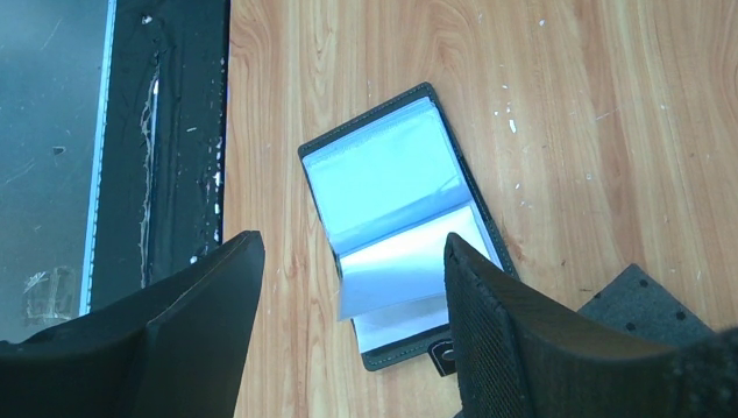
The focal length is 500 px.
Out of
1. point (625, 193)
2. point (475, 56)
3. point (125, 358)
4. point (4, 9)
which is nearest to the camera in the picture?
point (125, 358)

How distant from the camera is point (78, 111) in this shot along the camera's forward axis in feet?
1.442

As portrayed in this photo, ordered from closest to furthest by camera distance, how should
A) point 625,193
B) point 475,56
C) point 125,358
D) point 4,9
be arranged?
point 125,358, point 625,193, point 475,56, point 4,9

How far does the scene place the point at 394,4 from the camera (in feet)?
1.154

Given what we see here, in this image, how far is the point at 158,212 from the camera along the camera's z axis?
15.38 inches

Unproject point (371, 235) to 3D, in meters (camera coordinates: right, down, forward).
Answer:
(0.002, 0.017, 0.320)

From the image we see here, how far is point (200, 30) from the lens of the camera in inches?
16.07

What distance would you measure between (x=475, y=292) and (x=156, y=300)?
0.061 meters

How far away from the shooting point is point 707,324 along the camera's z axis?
0.259 metres

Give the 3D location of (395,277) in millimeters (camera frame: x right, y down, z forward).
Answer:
(15, 40, 300)

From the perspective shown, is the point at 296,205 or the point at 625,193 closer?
the point at 625,193

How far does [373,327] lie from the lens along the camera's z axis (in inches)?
11.80

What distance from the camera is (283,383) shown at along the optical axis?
335 millimetres

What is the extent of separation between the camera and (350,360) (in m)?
0.321

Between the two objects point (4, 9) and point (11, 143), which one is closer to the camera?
point (11, 143)

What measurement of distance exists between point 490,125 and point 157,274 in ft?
0.875

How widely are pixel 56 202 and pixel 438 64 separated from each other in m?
0.344

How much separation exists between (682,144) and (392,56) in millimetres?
187

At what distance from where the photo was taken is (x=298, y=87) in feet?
1.207

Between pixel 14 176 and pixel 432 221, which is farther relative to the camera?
pixel 14 176

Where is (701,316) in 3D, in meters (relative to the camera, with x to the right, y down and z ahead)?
(0.172, 0.055, 0.261)

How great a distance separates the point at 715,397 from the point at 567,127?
0.283 metres

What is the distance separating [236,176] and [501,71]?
20.3cm
